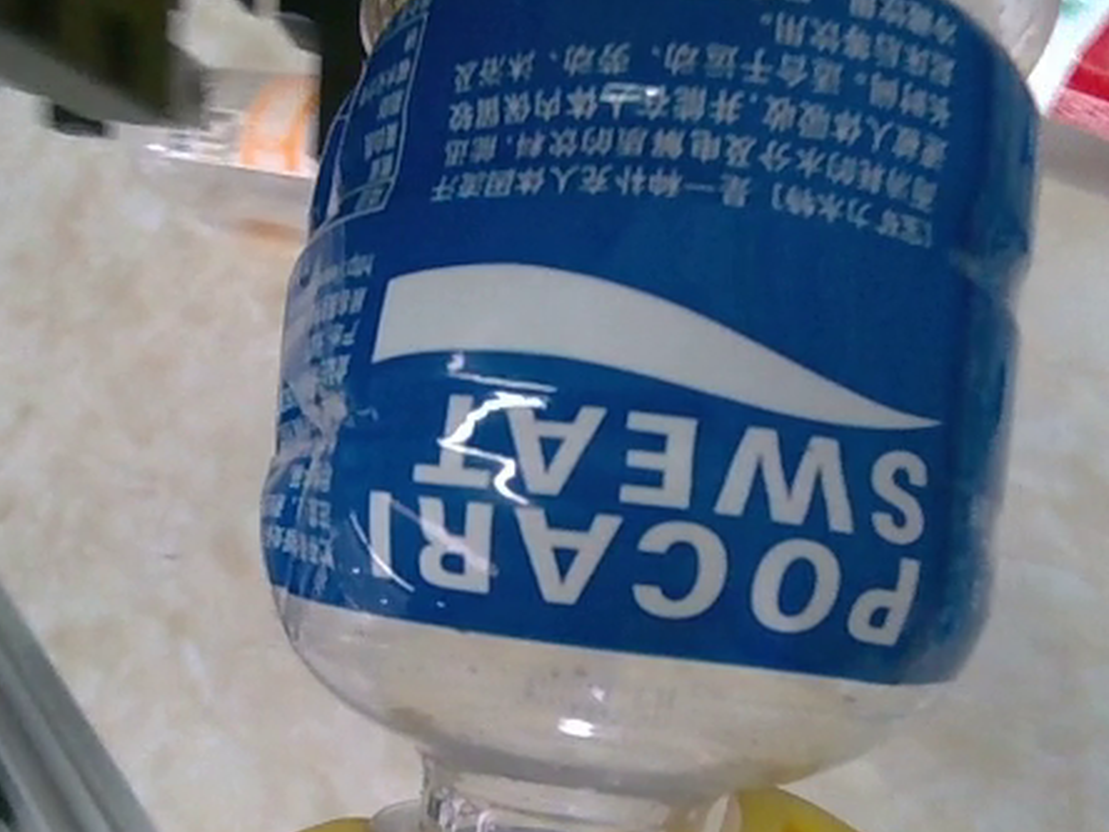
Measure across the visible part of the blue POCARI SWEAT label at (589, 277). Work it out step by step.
Actual size ≈ 6.0 cm
Edges: (308, 244), (1013, 329)
Size in the image = √((1013 − 308)² + (329 − 244)²) = 710 px
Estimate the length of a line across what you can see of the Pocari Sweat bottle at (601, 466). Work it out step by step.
Actual size ≈ 6.0 cm
Edges: (278, 428), (995, 514)
Size in the image = √((995 − 278)² + (514 − 428)²) = 722 px
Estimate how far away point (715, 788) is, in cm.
7.6
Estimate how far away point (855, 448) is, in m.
0.070
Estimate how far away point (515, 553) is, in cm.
6.9
